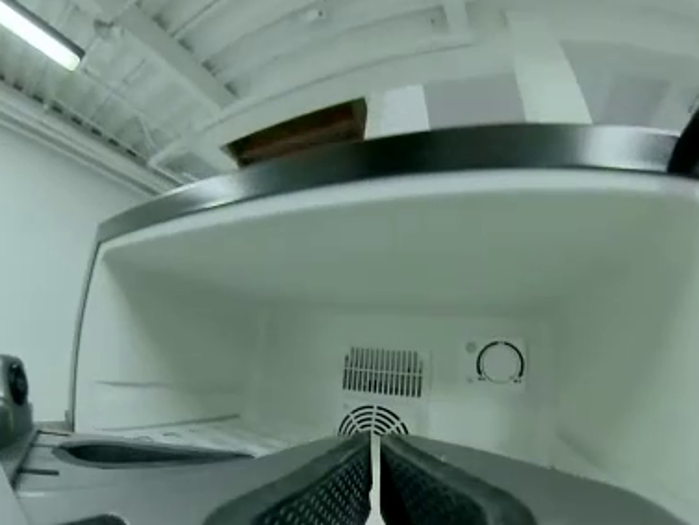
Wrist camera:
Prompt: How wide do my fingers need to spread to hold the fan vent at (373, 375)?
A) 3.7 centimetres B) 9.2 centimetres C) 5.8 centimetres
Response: C

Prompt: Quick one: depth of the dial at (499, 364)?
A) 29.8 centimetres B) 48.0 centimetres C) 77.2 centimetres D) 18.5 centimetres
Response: A

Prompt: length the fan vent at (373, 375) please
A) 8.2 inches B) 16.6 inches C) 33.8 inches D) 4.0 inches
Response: D

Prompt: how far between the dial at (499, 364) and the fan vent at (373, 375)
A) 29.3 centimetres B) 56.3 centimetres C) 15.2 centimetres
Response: C

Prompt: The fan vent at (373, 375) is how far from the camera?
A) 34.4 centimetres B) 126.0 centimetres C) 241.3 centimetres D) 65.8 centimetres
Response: A

